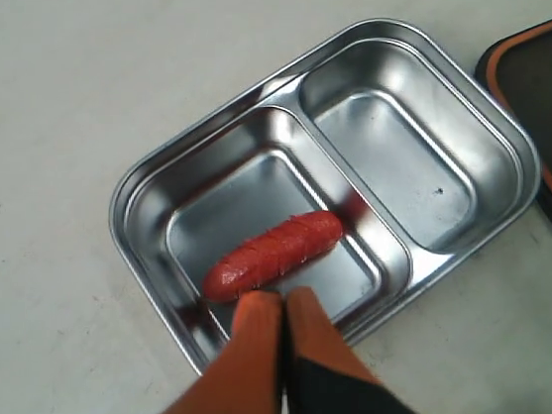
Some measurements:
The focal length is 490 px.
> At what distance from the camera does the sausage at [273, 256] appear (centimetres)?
About 29.8 centimetres.
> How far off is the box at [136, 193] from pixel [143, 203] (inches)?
That's roughly 0.4 inches.
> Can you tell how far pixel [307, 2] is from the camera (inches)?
Roughly 15.1 inches.
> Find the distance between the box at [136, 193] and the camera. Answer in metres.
It's 0.280 metres away.
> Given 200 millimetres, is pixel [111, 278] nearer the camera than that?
No.
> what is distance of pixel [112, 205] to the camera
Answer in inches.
The camera is 10.4 inches from pixel [112, 205].
